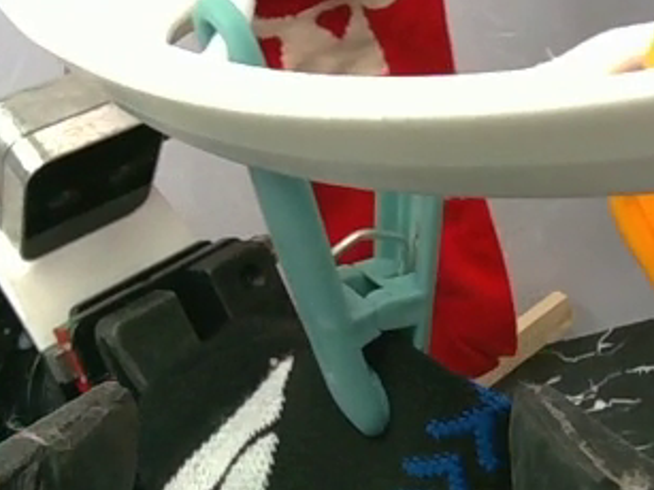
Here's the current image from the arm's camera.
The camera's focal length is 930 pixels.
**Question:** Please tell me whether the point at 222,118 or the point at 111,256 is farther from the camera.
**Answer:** The point at 111,256.

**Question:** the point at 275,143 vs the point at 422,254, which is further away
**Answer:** The point at 422,254.

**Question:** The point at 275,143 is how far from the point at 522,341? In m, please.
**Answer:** ~0.522 meters.

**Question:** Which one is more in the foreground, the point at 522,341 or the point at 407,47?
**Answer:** The point at 407,47.

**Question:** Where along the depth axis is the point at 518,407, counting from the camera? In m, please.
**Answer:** ~0.141 meters.

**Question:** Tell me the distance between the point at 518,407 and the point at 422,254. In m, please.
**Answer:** ~0.032 meters.

